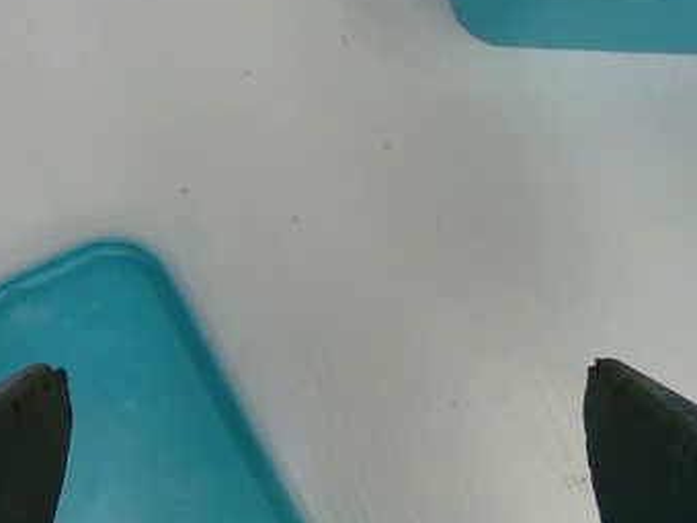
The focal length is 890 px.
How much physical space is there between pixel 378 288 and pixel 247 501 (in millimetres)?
88

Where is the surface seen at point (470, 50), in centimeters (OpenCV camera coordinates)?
(4.6, -8.0, 33.6)

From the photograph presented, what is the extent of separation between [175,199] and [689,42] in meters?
0.197

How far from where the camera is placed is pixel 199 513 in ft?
1.002

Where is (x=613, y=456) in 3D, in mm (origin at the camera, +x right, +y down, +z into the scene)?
(39, 29, 132)

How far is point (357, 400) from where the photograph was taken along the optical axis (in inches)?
12.42

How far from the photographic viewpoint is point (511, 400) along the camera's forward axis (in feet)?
1.045

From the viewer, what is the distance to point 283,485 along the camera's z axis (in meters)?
0.309

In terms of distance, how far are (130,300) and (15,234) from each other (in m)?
0.048

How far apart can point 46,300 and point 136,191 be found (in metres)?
0.050

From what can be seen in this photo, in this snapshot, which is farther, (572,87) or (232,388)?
(572,87)

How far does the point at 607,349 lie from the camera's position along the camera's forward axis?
12.72 inches

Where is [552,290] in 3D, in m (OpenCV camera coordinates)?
(0.074, 0.011, 0.325)

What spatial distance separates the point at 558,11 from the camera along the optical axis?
304mm

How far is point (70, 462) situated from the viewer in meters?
0.305

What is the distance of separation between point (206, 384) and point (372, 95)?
0.401 ft

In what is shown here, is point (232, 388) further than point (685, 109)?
No

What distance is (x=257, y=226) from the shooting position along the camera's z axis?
322 mm

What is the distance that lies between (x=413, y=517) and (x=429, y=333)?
0.065m

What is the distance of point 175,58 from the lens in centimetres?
32.9

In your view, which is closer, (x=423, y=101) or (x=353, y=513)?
(x=353, y=513)
